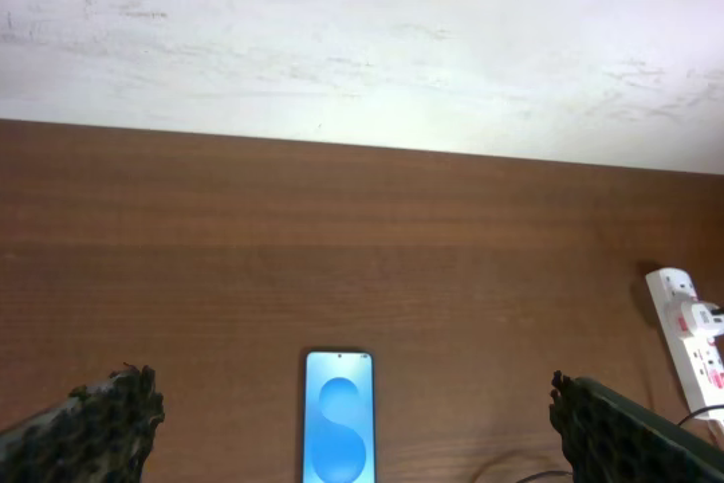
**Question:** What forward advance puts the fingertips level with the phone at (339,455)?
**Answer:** 9.0 in

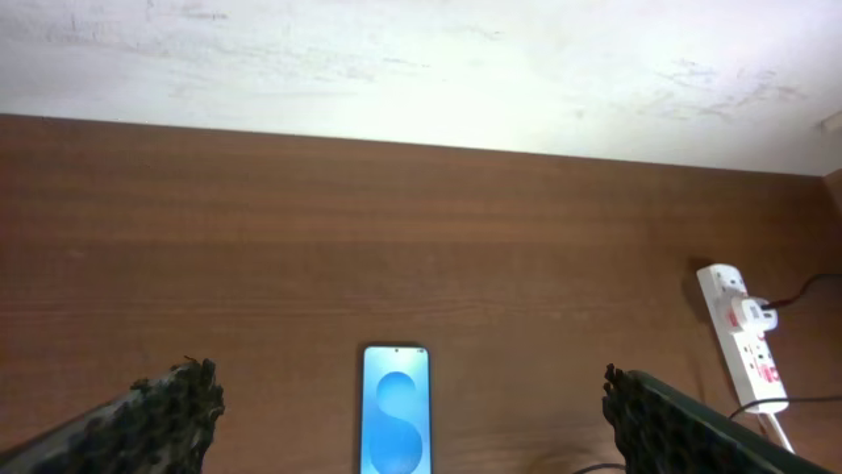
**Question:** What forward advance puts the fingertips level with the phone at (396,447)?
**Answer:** 9.0 in

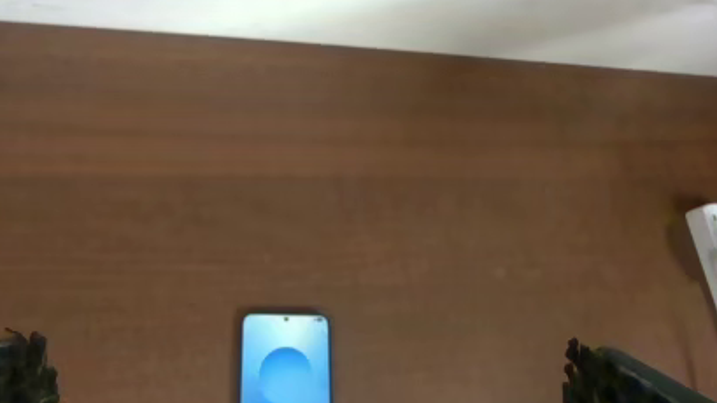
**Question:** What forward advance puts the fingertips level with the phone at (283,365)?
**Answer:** 10.8 in

